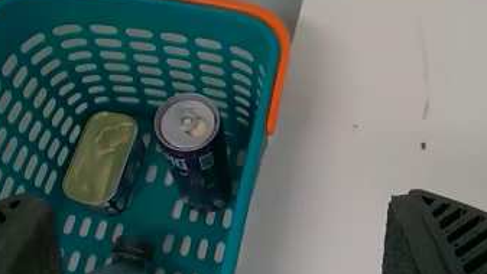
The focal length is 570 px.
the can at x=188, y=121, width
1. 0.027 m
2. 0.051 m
2
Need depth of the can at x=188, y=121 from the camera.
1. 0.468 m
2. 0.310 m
1
